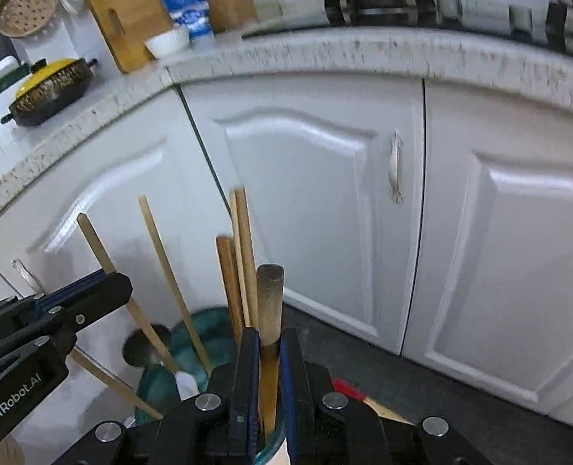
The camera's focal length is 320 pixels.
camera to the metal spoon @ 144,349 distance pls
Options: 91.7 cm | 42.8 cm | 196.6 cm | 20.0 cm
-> 20.0 cm
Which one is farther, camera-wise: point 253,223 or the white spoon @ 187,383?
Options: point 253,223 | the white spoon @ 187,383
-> point 253,223
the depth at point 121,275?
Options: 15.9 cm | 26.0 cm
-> 15.9 cm
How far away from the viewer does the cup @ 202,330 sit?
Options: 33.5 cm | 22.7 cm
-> 22.7 cm
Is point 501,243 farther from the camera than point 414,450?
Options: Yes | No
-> Yes
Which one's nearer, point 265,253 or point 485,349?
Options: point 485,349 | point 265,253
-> point 485,349
